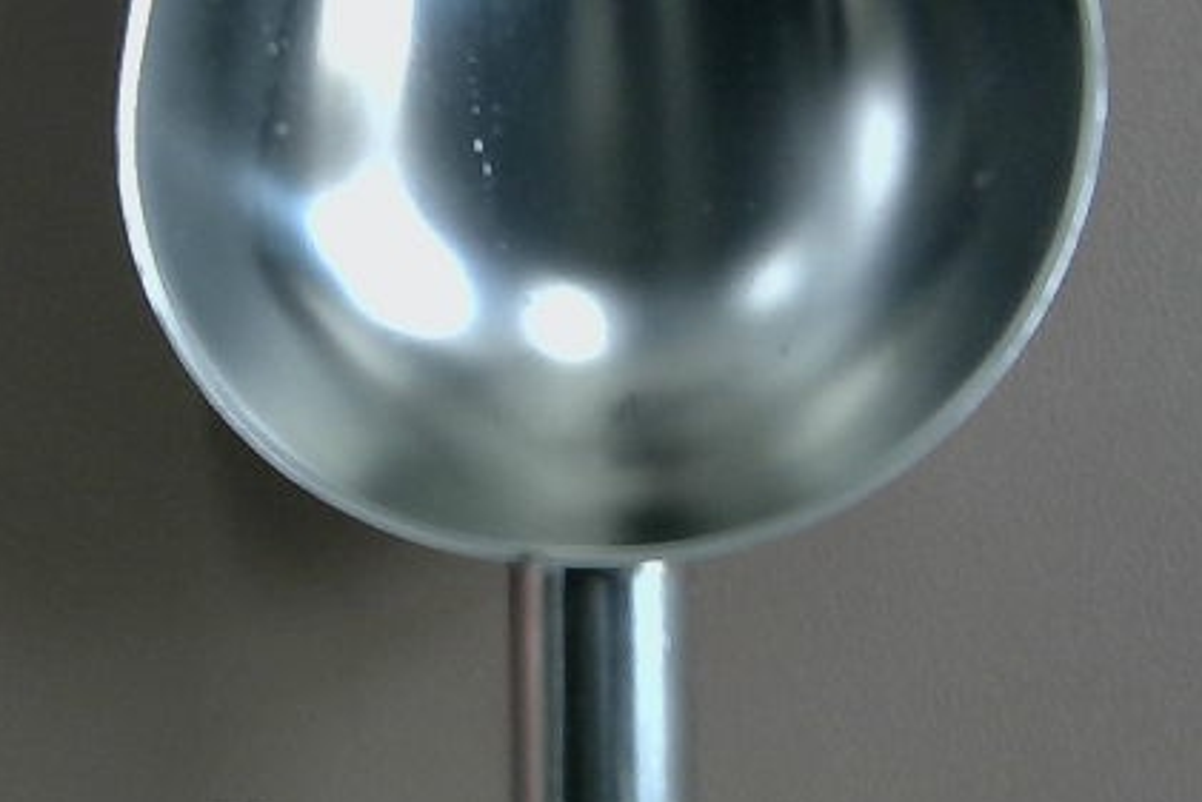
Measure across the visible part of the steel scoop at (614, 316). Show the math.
True size ≈ 8.3 cm
Edge pixels: (158, 316), (1040, 316)
Size in pixels = 1040 − 158 = 882 px
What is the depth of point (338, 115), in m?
0.14
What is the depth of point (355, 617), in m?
0.18
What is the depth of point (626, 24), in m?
0.14
